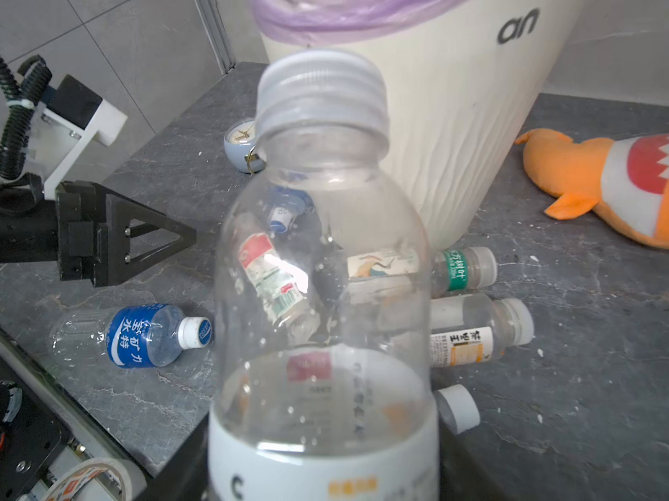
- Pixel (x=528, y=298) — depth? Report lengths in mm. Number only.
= 312
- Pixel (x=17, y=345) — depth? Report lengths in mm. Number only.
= 360
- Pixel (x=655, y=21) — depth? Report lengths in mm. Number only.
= 416
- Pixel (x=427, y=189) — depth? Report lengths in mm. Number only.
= 247
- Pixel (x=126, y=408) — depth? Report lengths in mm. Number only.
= 298
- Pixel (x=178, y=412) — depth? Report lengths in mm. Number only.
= 290
